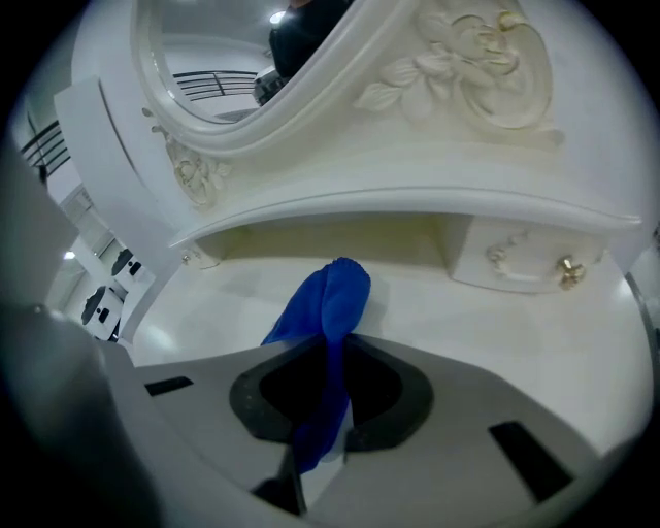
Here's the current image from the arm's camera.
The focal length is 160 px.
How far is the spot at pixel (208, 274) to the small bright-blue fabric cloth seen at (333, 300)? Around 31.3 centimeters, point to point.
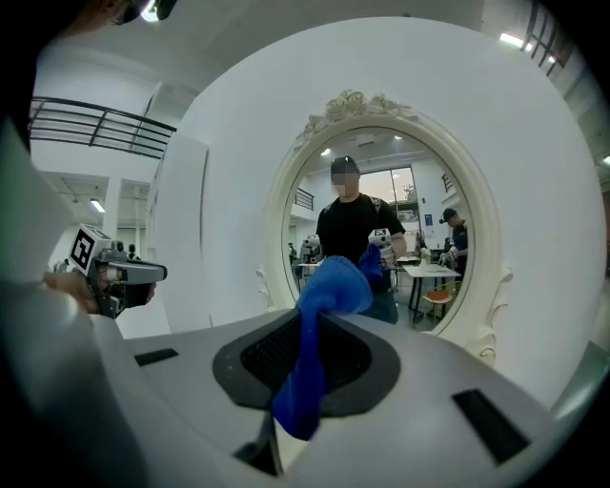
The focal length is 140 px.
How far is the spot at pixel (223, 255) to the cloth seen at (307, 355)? Around 63.6 centimeters, point to point.
